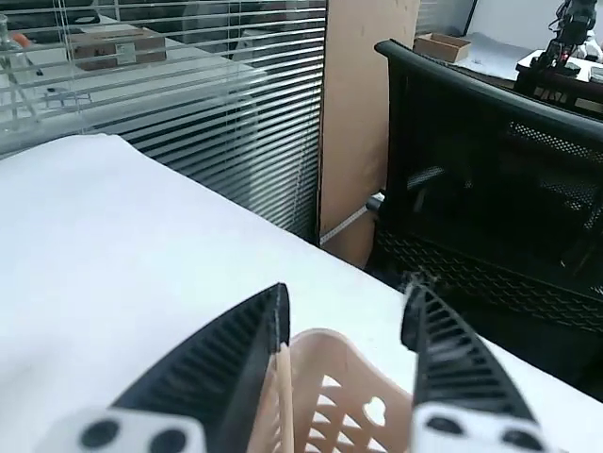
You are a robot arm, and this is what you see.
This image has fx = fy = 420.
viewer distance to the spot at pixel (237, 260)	45 centimetres
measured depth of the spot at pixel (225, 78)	91 centimetres
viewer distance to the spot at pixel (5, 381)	31 centimetres
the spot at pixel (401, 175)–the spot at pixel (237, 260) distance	35 centimetres
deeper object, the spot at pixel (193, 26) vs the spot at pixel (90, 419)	The spot at pixel (193, 26)
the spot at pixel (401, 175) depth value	69 centimetres
